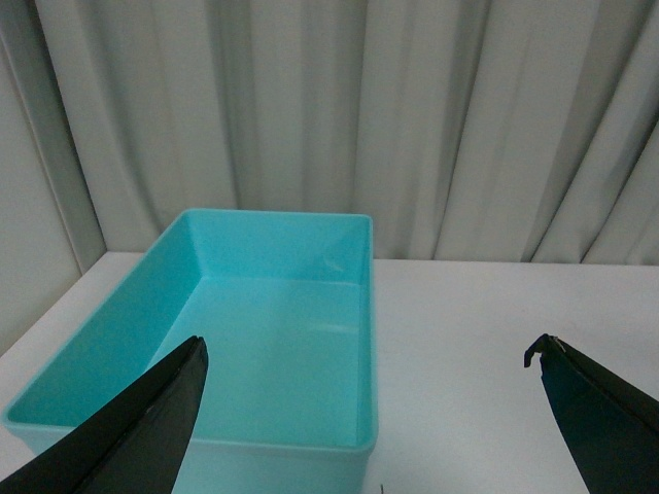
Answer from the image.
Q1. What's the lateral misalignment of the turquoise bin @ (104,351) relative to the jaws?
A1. 20 cm to the left

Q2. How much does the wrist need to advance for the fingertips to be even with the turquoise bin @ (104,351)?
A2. 19 cm

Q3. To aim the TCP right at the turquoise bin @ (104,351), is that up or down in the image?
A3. down

